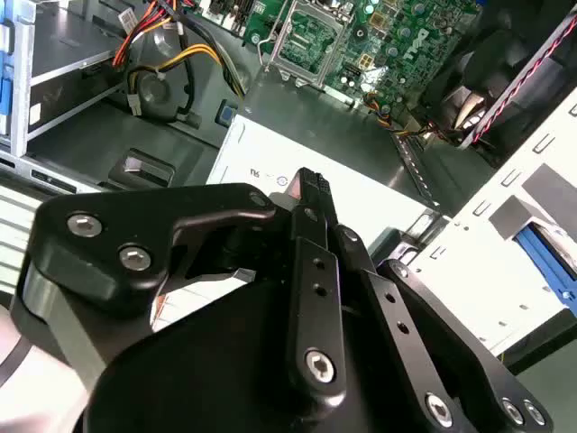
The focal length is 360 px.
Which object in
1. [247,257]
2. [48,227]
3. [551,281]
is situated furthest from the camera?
[551,281]

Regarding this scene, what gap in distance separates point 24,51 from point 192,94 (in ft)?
0.56

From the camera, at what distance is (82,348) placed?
65 mm

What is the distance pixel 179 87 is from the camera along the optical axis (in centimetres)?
33.5

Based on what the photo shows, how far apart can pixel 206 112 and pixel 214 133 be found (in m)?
0.02

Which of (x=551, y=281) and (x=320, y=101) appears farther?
(x=551, y=281)

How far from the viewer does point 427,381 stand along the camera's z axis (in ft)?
0.23

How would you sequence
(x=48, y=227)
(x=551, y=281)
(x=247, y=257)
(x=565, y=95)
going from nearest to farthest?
1. (x=48, y=227)
2. (x=247, y=257)
3. (x=565, y=95)
4. (x=551, y=281)

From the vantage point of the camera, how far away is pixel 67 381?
0.38m

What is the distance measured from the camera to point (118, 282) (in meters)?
0.07

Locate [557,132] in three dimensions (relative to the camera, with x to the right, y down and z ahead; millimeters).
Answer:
(134, -41, 175)

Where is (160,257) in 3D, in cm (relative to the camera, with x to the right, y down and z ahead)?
(-2.6, 0.9, 7.4)

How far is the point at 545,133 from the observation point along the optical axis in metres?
0.17

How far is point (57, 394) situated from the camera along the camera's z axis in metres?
0.37

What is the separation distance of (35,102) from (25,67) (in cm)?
3.5

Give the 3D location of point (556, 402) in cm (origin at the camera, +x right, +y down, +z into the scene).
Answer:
(129.2, 90.2, 169.5)

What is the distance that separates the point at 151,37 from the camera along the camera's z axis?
0.31 m

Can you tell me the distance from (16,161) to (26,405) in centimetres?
28.8

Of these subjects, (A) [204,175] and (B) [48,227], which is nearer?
(B) [48,227]

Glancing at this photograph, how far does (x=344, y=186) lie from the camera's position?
0.22 m

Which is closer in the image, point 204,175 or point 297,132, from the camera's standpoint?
point 297,132

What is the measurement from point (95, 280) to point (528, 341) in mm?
2147

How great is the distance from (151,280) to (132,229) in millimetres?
15
